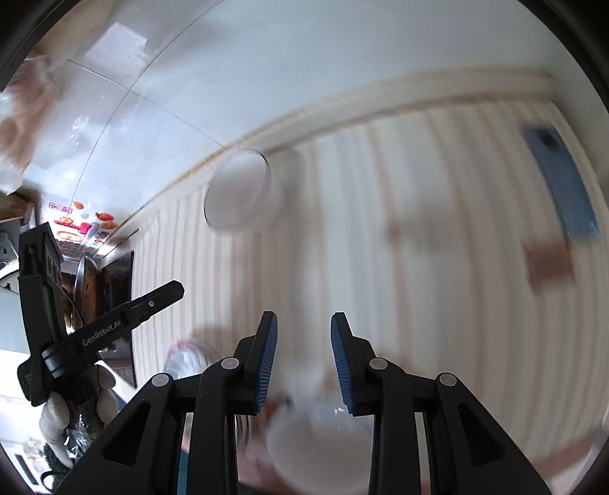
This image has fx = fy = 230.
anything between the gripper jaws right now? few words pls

No, jaws are open and empty

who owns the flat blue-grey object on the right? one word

Unknown

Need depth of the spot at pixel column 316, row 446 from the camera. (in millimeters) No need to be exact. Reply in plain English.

It's 225 millimetres away.

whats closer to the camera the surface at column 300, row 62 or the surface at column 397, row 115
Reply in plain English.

The surface at column 300, row 62.

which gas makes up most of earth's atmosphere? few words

Nitrogen, about 78%

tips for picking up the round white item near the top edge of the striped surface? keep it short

Grip the rim gently, keep it level

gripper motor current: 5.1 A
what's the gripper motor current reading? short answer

5.1 A

